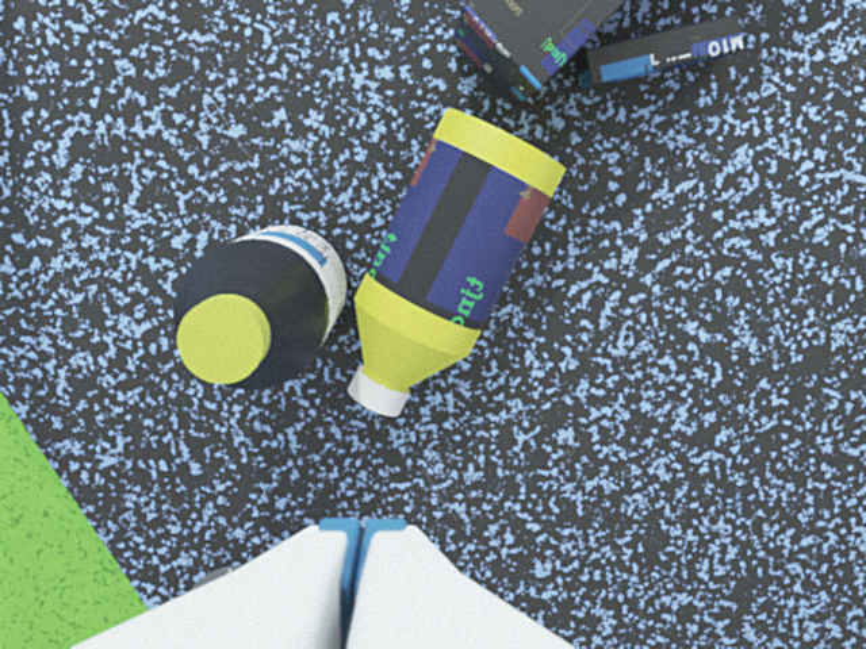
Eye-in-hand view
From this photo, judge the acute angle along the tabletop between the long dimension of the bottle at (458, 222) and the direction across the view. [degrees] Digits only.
63
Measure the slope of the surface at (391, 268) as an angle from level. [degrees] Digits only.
45
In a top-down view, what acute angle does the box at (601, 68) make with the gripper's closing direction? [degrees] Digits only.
13
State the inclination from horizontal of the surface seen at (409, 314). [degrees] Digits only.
11
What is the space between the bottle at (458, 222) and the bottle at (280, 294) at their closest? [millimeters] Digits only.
6
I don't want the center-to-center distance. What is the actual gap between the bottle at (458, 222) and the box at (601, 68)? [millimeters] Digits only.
43
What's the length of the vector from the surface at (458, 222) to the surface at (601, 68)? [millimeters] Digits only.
108
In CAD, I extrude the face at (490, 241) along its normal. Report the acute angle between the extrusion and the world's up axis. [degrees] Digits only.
22
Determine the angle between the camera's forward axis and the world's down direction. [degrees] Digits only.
11
